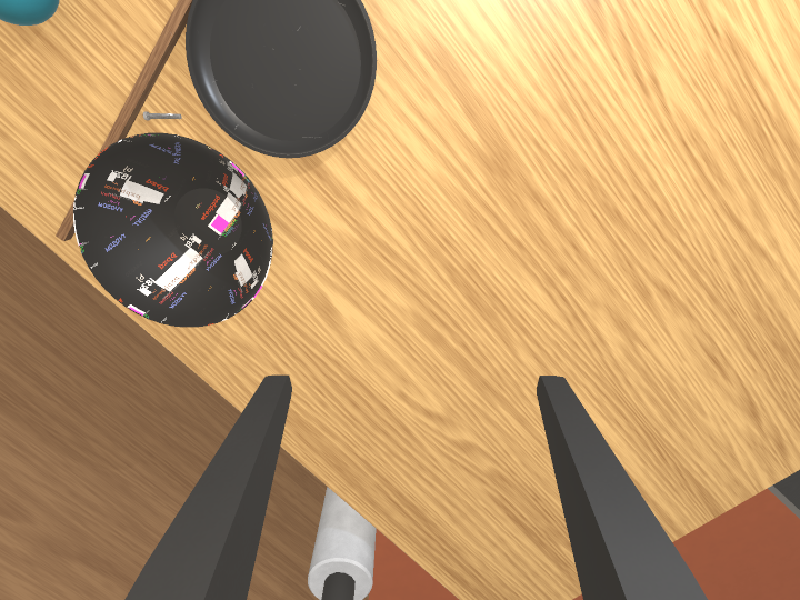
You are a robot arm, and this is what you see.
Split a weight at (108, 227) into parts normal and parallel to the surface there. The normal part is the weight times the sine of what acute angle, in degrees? approximately 30 deg
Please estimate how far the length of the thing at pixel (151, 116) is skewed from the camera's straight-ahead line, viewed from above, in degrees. approximately 90 deg
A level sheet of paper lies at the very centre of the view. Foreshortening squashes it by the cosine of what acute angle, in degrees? approximately 19 deg
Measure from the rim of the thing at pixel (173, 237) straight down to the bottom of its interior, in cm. approximately 7.5 centimetres
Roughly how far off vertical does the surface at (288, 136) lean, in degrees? approximately 88 deg
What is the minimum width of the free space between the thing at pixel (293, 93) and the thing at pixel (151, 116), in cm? approximately 3.2 centimetres
